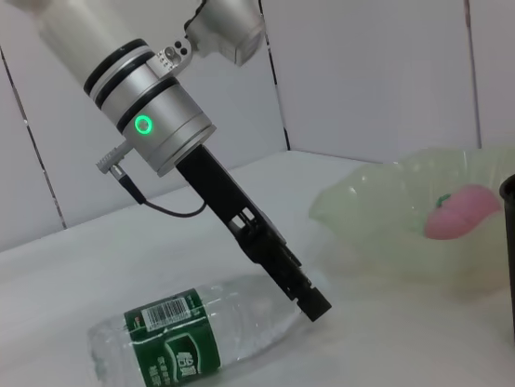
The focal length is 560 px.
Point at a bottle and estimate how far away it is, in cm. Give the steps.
Location: (148, 351)
Endpoints: (182, 292), (211, 373)
Apparent span = sqrt((211 - 182)^2 + (373 - 292)^2) = 86 px
Physical span: about 5.9 cm
Distance from the camera = focal length * physical span / apparent span = 560 * 5.9 / 86 = 38.4 cm
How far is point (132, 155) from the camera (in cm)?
88.0
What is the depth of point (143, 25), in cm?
83.4
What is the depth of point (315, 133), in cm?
89.9
